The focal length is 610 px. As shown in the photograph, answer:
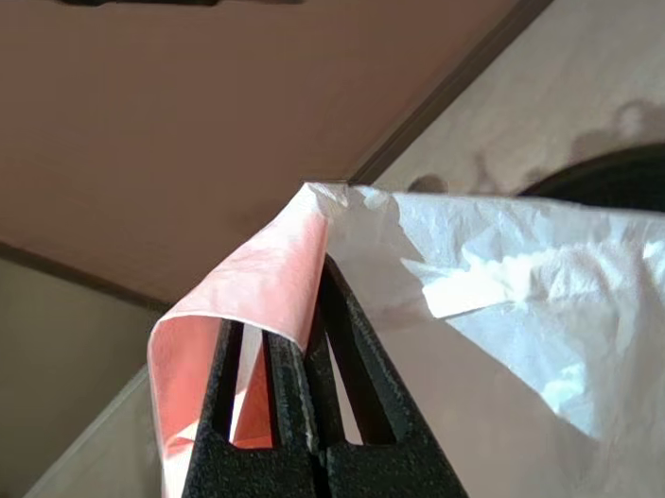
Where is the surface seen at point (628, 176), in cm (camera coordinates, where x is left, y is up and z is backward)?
(-16.8, 4.1, -38.5)

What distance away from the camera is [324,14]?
0.710 meters

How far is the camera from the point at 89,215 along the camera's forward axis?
725 millimetres

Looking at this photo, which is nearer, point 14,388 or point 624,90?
point 624,90

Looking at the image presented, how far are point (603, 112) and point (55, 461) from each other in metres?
1.066

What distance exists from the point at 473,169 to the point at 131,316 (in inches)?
21.80

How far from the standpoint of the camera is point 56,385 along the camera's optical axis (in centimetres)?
97.2

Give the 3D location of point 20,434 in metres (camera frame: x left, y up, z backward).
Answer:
(0.559, -0.332, -1.010)

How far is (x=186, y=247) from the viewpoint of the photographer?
834 mm

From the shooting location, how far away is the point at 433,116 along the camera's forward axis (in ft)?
2.858

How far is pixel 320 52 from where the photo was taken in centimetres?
74.0

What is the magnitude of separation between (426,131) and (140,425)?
26.09 inches

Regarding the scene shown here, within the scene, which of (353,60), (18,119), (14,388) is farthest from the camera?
(14,388)

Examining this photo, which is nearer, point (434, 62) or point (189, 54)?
point (189, 54)

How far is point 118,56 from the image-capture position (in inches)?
24.84

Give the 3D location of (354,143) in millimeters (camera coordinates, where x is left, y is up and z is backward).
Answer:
(-24, 142, -855)

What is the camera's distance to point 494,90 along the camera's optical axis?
82.2cm

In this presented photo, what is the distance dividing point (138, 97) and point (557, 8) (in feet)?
1.699

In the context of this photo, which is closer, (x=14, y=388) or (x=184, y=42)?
(x=184, y=42)

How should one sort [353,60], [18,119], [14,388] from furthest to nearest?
[14,388]
[353,60]
[18,119]

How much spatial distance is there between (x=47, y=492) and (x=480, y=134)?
3.289 feet

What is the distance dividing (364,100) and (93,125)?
1.133 ft

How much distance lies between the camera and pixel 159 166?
2.422ft
